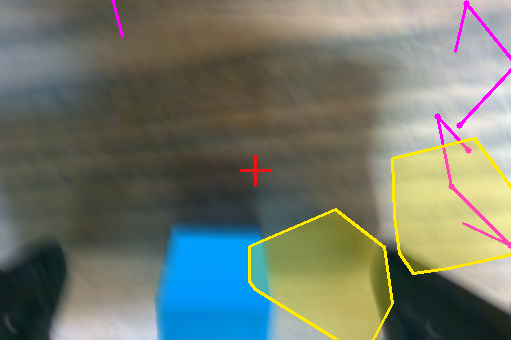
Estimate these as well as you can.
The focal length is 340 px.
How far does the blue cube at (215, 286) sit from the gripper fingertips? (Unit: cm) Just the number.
1.8
